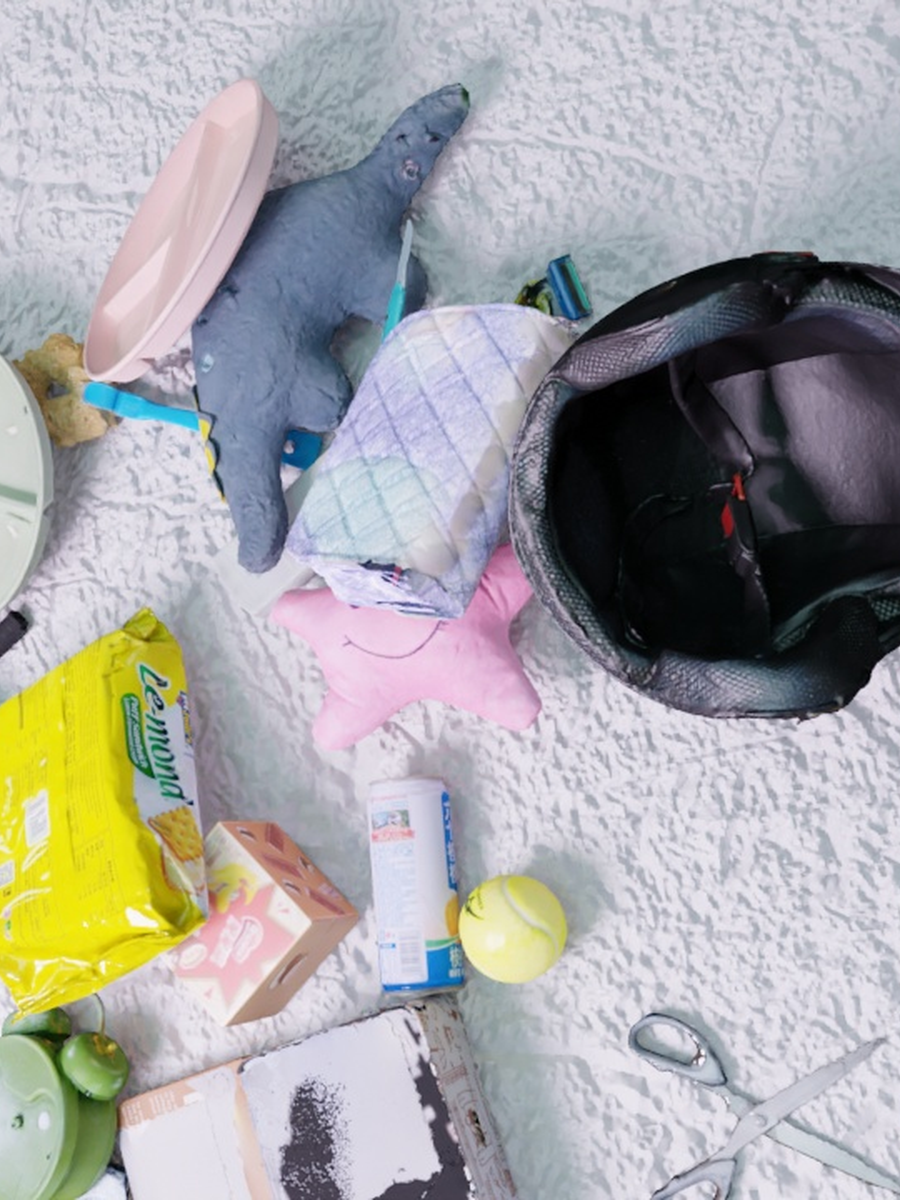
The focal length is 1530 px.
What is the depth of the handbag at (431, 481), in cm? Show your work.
Edges: (482, 304), (375, 610)
Actual size ≈ 19.7 cm
Size in pixels = √((482 − 375)² + (610 − 304)²) = 324 px
Depth = focal length × actual size / size in pixels = 1530 × 19.7 / 324 = 93.0 cm
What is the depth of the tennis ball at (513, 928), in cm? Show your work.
Edges: (513, 874), (513, 984)
Actual size ≈ 6.7 cm
Size in pixels = 984 − 874 = 110 px
Depth = focal length × actual size / size in pixels = 1530 × 6.7 / 110 = 93.2 cm
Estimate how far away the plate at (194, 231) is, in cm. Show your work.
Edges: (255, 82), (104, 383)
Actual size ≈ 23.0 cm
Size in pixels = √((255 − 104)² + (383 − 82)²) = 337 px
Depth = focal length × actual size / size in pixels = 1530 × 23.0 / 337 = 104.4 cm
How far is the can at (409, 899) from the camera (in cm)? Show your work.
Edges: (405, 778), (420, 994)
Actual size ≈ 13.7 cm
Size in pixels = √((420 − 405)² + (994 − 778)²) = 217 px
Depth = focal length × actual size / size in pixels = 1530 × 13.7 / 217 = 96.6 cm
